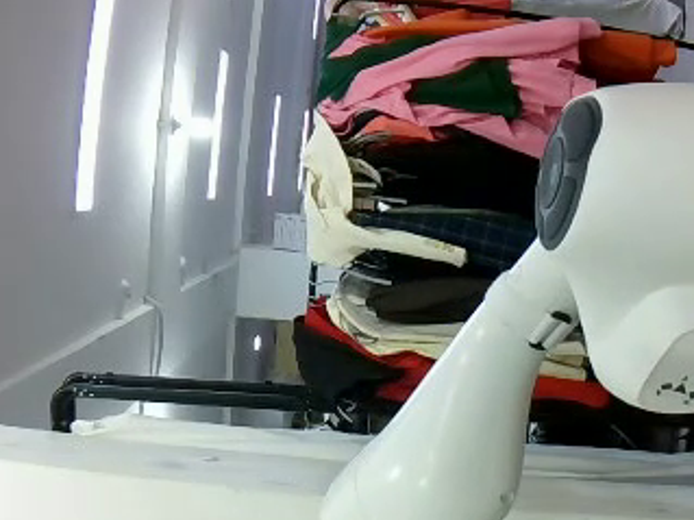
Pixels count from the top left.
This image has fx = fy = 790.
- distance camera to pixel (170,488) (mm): 1578
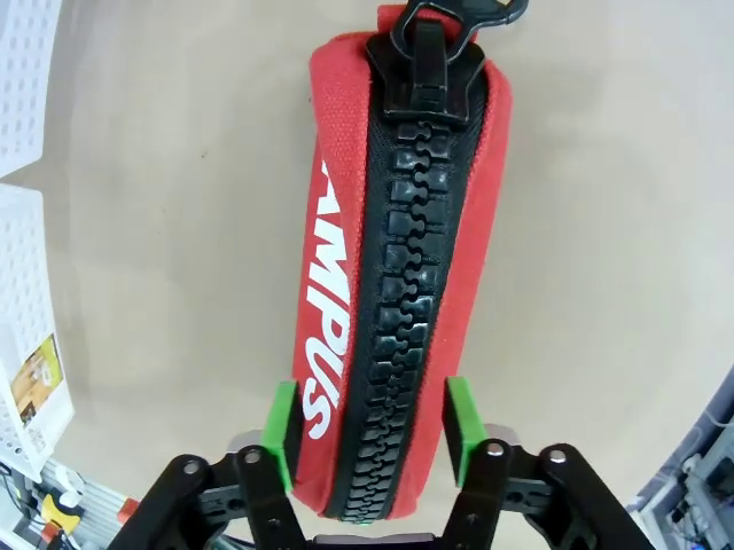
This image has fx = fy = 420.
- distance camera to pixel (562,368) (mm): 228
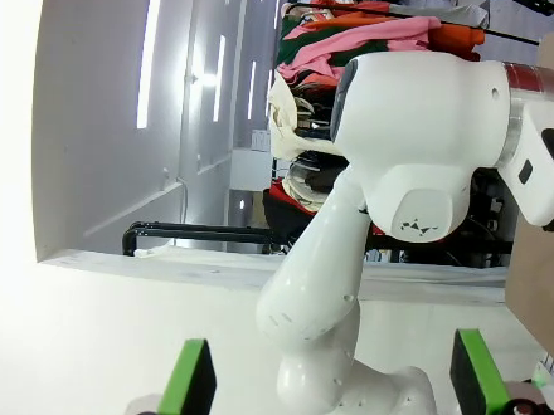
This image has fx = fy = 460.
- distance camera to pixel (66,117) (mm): 1920
